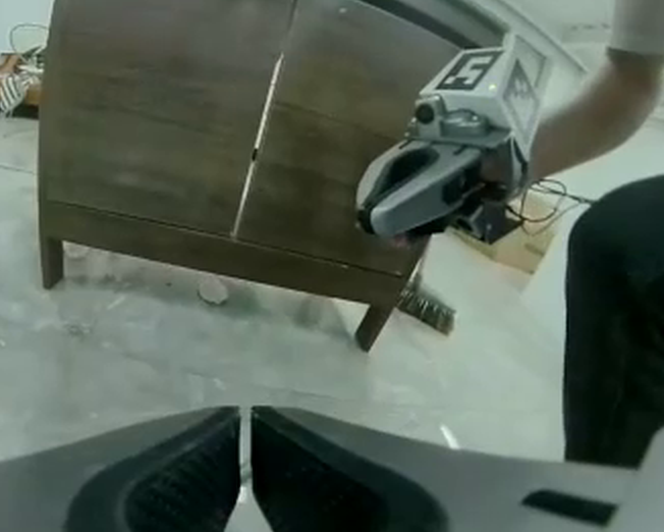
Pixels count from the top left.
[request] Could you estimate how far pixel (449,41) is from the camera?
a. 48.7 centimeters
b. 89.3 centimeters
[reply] a. 48.7 centimeters
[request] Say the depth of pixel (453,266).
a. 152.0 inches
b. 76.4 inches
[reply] b. 76.4 inches
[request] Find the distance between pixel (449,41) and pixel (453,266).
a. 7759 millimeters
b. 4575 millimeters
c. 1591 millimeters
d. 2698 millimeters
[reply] c. 1591 millimeters
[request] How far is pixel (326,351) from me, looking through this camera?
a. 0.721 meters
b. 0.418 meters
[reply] a. 0.721 meters
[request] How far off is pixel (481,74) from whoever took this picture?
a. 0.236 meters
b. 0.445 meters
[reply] a. 0.236 meters
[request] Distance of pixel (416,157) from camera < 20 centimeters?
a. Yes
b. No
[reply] b. No
